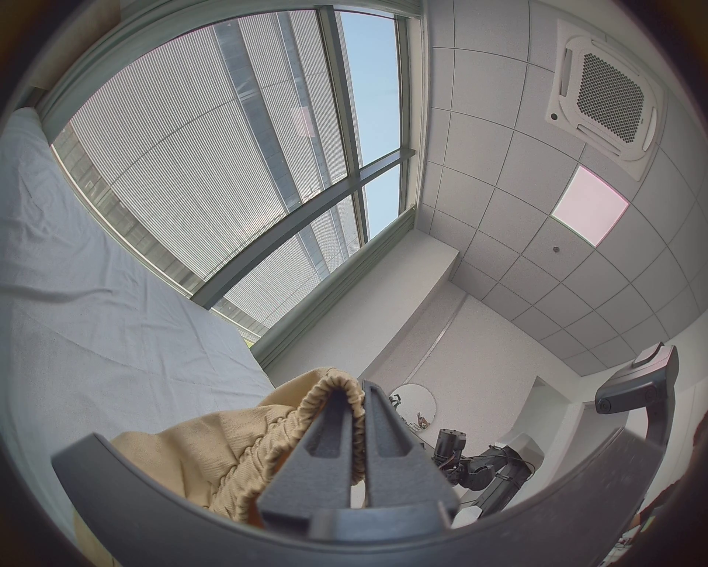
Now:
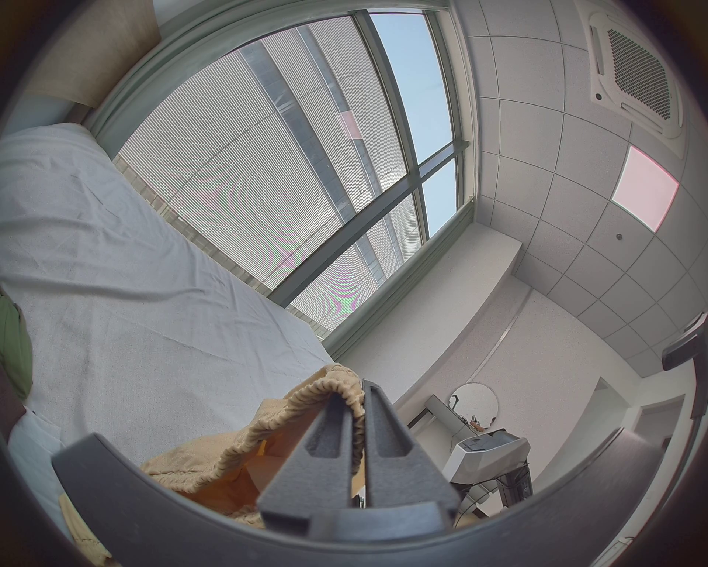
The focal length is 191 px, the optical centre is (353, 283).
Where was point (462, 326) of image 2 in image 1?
[396, 330]
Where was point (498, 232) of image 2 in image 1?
[437, 240]
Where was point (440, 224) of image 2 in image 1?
[380, 228]
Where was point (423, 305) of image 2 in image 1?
[358, 308]
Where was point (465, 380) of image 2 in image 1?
[402, 381]
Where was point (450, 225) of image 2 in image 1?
[390, 230]
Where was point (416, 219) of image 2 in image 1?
[355, 221]
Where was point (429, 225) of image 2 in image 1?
[367, 228]
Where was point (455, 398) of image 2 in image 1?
[397, 398]
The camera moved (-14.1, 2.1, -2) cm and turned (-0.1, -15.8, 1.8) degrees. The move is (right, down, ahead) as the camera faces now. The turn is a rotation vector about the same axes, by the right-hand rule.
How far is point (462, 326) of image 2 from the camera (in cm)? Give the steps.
In image 1: (396, 330)
Lens distortion: too large to triangulate
Depth by eye ≈ 187.8 cm
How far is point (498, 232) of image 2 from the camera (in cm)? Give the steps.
In image 1: (437, 240)
Lens distortion: too large to triangulate
Depth by eye ≈ 228.6 cm
